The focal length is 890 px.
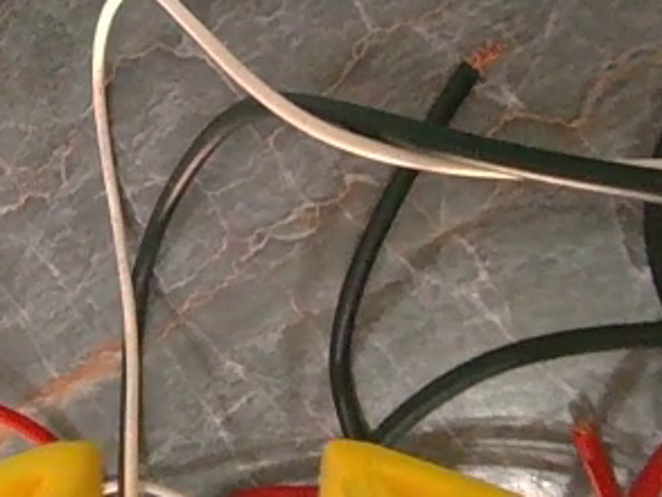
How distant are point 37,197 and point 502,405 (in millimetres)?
84

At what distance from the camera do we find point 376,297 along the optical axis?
14.1 cm

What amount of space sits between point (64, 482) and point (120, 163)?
7.5 centimetres

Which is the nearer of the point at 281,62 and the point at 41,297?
the point at 281,62

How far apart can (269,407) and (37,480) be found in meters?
0.07

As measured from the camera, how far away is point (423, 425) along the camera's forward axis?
14.6 cm

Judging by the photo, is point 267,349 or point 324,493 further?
point 267,349

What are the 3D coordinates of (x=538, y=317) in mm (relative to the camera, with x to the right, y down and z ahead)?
(30, 10, 137)

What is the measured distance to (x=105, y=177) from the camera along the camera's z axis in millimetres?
145

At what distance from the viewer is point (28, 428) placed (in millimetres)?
159

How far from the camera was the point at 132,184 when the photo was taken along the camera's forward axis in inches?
5.71

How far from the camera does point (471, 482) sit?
85 millimetres

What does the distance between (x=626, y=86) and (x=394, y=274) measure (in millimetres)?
43

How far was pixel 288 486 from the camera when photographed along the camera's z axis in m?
0.15

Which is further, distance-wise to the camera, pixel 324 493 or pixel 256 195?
pixel 256 195

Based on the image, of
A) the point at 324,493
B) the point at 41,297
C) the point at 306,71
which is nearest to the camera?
the point at 324,493

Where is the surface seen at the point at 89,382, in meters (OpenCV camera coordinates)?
(-0.044, 0.024, 0.158)

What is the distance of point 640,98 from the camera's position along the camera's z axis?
0.12 metres

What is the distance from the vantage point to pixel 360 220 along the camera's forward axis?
0.454ft

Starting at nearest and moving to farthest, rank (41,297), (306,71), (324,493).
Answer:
(324,493) → (306,71) → (41,297)

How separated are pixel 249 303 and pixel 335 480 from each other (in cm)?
6.3

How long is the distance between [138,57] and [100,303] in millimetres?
44

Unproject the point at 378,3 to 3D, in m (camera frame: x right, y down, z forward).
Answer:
(0.007, -0.036, 0.128)
